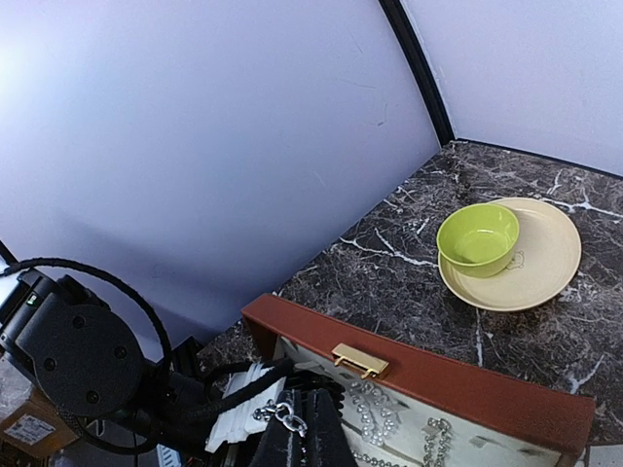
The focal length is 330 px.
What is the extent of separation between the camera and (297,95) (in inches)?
22.07

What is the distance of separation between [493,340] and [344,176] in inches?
16.76

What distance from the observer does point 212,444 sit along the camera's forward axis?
16.5 centimetres

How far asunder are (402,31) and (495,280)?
52.3 centimetres

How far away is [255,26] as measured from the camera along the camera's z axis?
487 mm

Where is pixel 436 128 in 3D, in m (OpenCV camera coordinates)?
(0.314, -0.247, 0.715)

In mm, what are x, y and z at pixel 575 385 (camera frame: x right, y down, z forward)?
(277, 154, 235)

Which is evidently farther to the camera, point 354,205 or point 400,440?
point 354,205

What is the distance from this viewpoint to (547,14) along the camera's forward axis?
1.054ft

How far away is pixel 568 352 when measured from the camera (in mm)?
263

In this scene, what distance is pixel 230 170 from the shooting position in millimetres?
555

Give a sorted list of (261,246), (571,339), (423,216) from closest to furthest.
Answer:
(571,339) < (423,216) < (261,246)

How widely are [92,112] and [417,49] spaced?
0.627 m

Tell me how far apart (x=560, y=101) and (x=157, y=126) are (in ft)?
2.167

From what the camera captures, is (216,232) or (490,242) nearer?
(490,242)

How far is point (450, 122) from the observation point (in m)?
0.689

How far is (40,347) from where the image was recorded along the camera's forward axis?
4.71 inches
